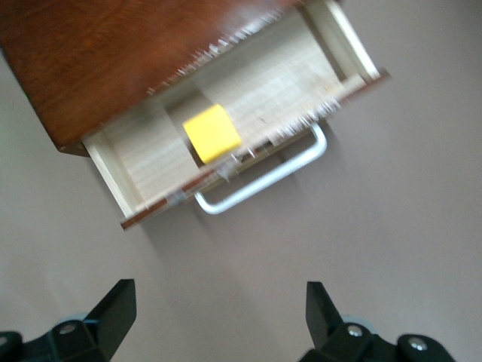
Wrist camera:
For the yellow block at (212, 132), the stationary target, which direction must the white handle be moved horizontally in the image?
left
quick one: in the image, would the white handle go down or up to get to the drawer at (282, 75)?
up
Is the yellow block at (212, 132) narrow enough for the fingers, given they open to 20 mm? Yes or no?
no
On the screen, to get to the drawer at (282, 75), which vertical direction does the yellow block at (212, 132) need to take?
up
